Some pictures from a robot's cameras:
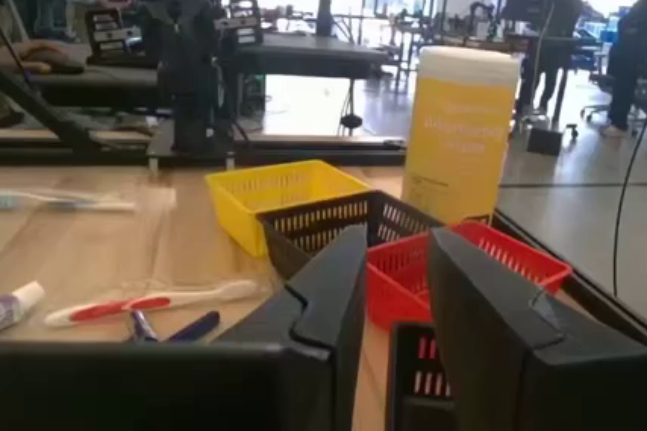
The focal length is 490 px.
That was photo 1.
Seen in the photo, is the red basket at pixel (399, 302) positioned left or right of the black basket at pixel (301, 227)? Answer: right
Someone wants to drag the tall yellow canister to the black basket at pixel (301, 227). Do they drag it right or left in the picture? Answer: left
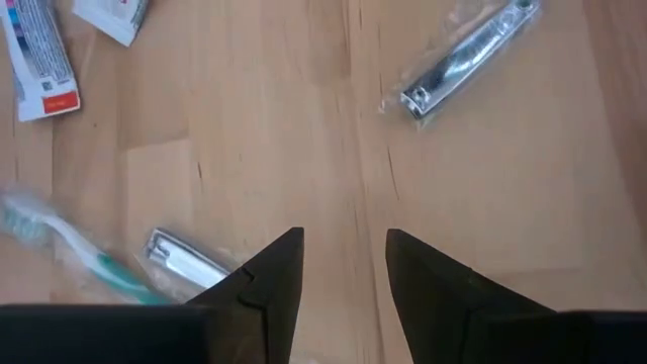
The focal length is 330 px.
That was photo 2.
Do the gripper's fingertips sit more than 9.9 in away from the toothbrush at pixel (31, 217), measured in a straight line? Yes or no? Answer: no
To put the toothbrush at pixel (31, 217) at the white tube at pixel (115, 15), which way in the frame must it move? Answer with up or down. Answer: up
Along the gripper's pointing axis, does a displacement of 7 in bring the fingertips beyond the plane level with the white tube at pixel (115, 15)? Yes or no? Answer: yes
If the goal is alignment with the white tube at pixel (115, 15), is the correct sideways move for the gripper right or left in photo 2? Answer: left
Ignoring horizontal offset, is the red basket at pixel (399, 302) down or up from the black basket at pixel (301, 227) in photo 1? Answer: down
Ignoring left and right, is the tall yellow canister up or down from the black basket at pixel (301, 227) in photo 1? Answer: up
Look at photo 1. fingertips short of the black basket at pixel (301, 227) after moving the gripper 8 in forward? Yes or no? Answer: yes
